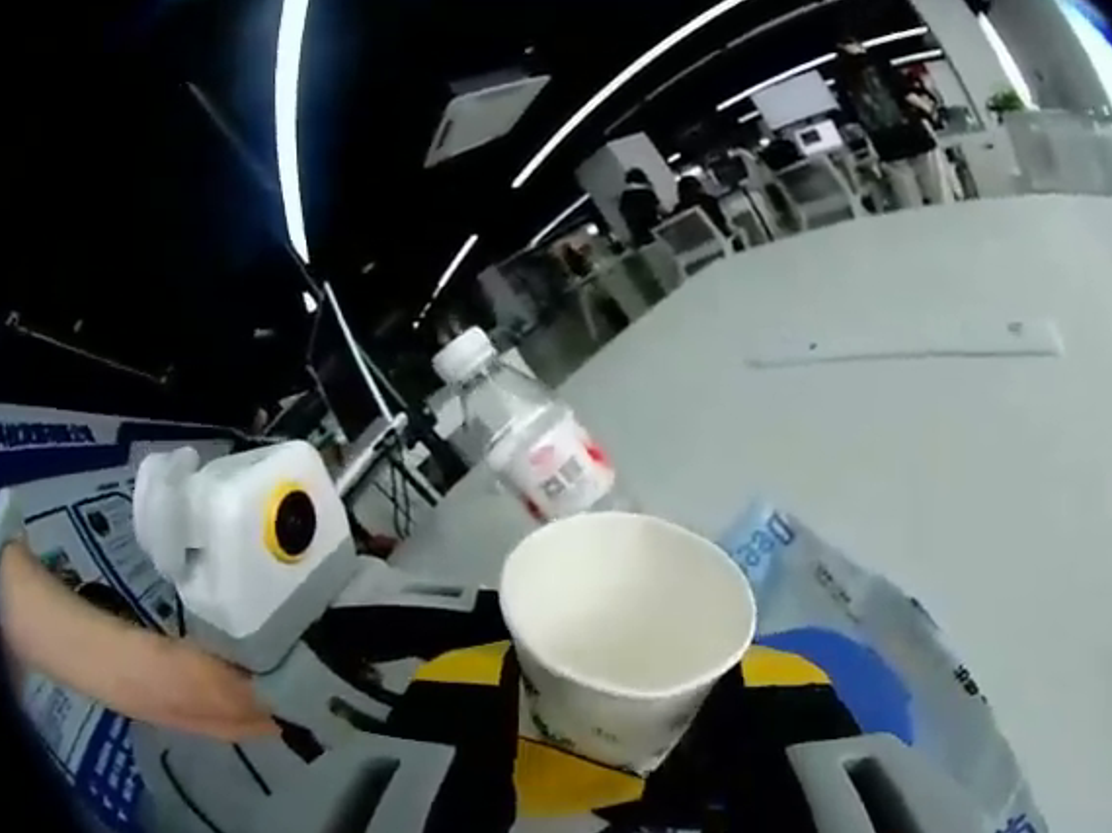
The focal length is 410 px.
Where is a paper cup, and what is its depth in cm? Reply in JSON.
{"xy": [629, 613], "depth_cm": 9.8}
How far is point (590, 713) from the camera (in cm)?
8.4
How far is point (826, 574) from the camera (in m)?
0.161
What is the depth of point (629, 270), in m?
3.812
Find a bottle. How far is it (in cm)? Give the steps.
Location: (523, 434)
Edge pixels: (495, 474), (561, 400)
Size in the image = √((561 − 495)² + (474 − 400)²) = 99 px
Real size ≈ 5.3 cm
Distance from the camera = focal length × real size / size in the image = 410 × 5.3 / 99 = 21.9 cm
